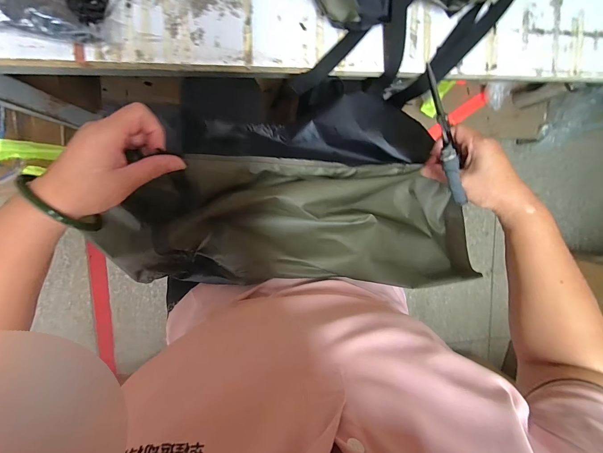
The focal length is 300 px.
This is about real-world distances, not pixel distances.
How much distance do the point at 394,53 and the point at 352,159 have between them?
0.14 metres

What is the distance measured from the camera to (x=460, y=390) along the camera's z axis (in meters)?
0.21

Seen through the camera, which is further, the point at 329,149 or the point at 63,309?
the point at 63,309

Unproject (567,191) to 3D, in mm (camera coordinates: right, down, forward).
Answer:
(1132, -149, 1277)

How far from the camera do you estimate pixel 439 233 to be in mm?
485

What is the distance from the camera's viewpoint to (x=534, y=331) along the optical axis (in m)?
0.34

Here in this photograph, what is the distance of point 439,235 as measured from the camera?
48.8cm

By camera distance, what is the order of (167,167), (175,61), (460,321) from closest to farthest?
1. (167,167)
2. (175,61)
3. (460,321)

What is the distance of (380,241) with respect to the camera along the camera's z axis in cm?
38.0

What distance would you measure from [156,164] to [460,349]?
1.41 metres

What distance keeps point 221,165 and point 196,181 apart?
0.102 ft

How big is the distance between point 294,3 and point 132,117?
244 mm

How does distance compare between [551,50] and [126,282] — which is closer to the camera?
[551,50]

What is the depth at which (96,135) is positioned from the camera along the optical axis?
0.25m

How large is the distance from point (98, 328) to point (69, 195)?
3.421 feet

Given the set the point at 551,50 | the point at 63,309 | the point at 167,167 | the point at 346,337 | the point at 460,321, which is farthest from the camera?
the point at 460,321

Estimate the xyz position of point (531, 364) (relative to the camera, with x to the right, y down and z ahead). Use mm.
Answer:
(258, 154, 337)

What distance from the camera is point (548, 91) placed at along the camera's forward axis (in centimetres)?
90.4

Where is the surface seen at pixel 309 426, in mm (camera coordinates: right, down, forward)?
(6, 132, 198)

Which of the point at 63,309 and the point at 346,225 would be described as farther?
the point at 63,309

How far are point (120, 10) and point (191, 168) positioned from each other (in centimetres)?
19.5

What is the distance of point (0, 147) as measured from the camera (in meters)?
0.55

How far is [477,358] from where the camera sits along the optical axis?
4.098 feet
